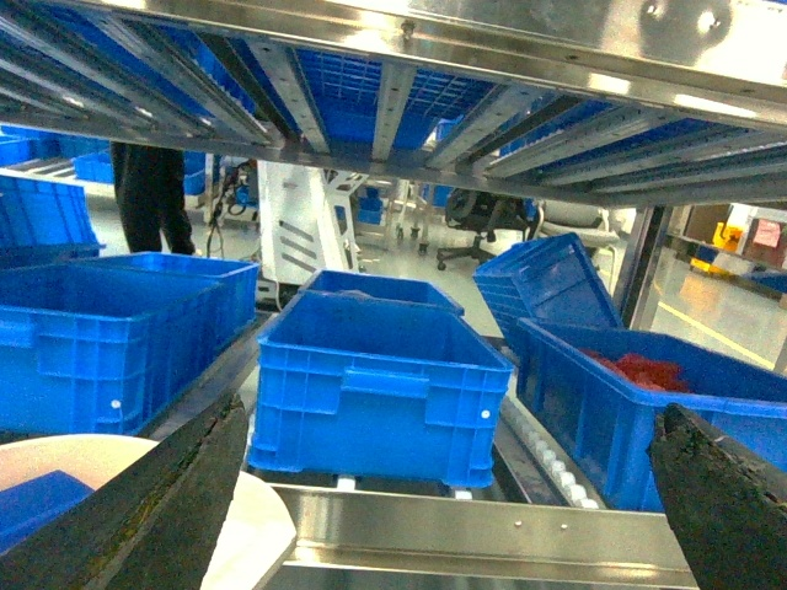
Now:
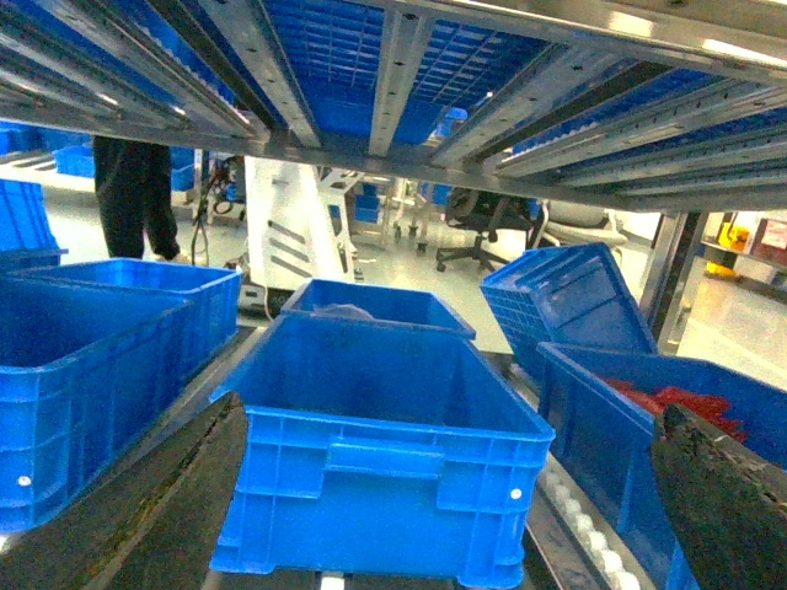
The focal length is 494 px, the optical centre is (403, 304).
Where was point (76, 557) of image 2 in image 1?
on the gripper
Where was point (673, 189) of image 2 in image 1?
[636, 187]
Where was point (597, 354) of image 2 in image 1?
[569, 328]
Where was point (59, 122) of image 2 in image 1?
[102, 132]
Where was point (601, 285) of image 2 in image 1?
[574, 269]
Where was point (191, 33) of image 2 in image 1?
[234, 66]
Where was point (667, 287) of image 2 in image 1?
[637, 274]
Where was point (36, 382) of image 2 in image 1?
[126, 328]
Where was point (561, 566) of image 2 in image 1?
[522, 473]
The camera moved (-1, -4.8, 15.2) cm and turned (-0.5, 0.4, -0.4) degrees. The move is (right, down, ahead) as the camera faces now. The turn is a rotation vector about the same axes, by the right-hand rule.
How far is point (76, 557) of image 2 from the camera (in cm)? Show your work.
In image 1: it moves with the camera, so can't triangulate
Depth by eye ≈ 5.9 cm
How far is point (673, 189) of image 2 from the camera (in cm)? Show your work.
In image 1: (636, 187)
Lens distortion: small
Corrected for the turn = (636, 187) rotated by (0.5, -0.4, 0.4) degrees = (633, 184)
Disparity in x = 633 − 673 = -40 px
Pixels from centre = 633 − 403 = 230 px
Depth = (focal length × move right − pixels from centre × move ahead) ÷ disparity = (494 × (-1) − 230 × 15.2) ÷ (-40) = (-494 − 3496) ÷ (-40) = -3990 ÷ (-40) = 99.8 cm
